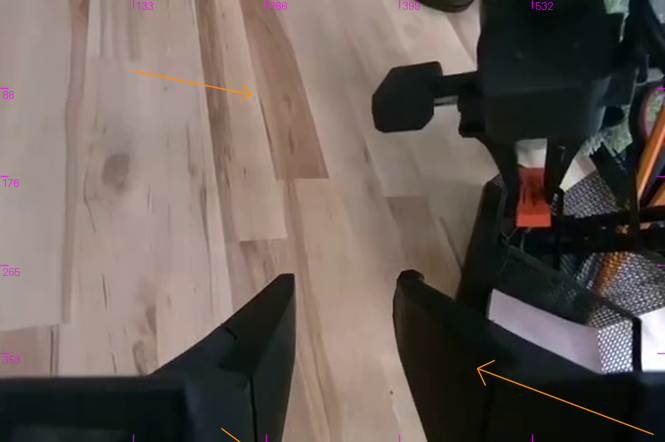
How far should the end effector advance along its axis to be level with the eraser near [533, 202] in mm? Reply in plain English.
183 millimeters or so.
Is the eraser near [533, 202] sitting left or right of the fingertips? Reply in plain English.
right
